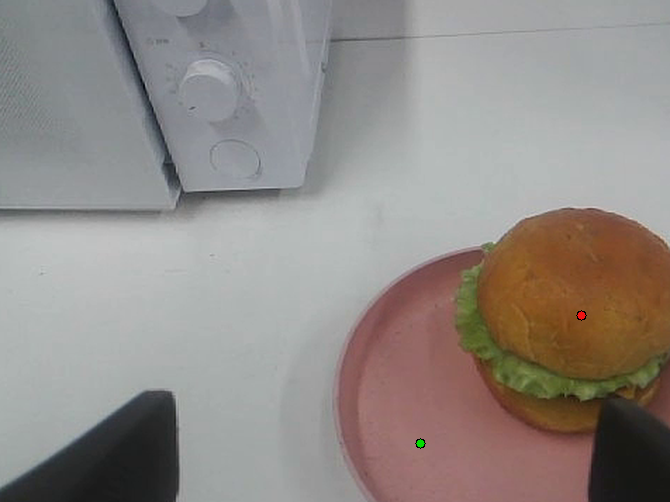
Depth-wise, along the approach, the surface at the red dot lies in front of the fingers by 19.9 cm.
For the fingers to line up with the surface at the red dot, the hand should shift 9.5 cm right.
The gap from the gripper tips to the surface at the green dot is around 27.5 cm.
